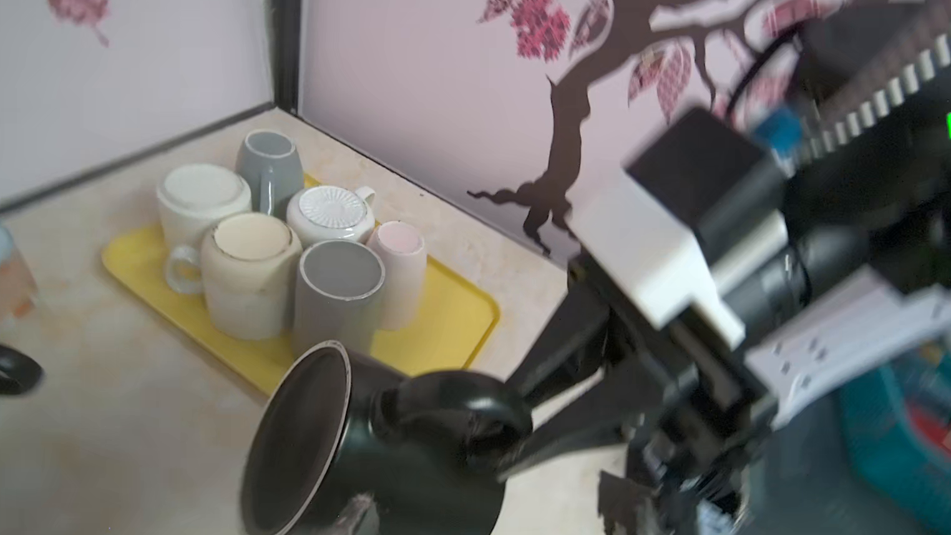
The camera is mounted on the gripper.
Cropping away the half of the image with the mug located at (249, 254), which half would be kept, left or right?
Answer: right
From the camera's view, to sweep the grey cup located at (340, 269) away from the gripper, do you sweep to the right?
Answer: no
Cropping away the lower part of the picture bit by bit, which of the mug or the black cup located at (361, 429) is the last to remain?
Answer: the mug
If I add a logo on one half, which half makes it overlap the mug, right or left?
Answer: left
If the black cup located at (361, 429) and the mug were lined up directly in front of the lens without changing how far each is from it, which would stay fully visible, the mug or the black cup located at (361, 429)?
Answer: the black cup
